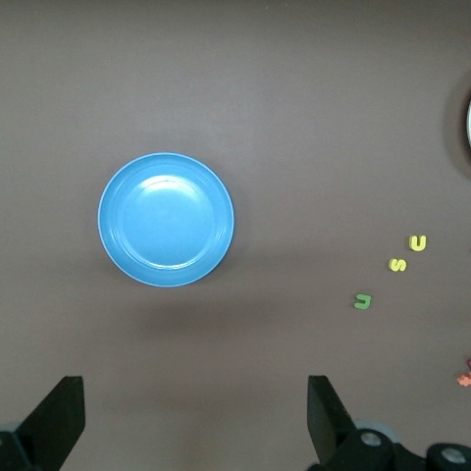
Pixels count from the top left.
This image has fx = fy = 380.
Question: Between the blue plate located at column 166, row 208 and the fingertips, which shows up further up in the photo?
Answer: The blue plate located at column 166, row 208

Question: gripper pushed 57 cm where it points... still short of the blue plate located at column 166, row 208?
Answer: No

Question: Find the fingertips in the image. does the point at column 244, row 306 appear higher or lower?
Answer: Higher

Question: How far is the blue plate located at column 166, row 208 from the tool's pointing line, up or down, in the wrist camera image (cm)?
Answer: 7.3 up

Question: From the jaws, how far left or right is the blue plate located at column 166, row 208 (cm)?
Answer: 7.2 to the left

